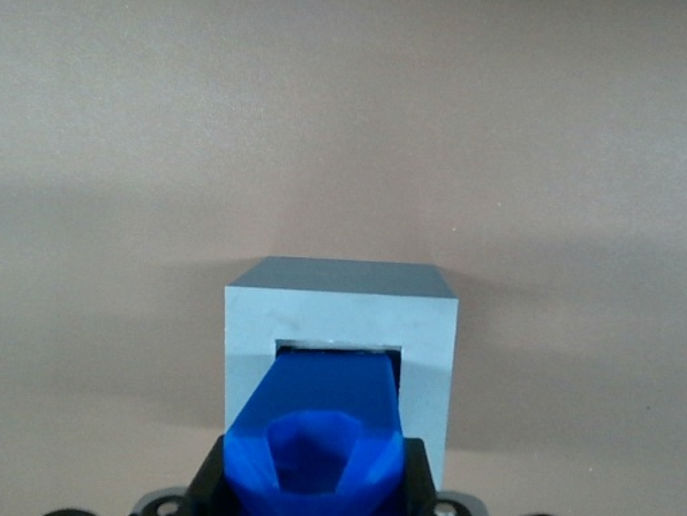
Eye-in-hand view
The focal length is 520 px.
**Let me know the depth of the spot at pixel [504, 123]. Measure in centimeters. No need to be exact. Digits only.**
26

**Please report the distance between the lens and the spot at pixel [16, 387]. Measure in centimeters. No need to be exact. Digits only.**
30

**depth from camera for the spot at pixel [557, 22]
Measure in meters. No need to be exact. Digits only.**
0.25

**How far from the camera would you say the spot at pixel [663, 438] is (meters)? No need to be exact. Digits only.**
0.28

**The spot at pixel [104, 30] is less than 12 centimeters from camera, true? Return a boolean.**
False

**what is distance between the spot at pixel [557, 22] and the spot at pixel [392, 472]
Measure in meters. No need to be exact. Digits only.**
0.23

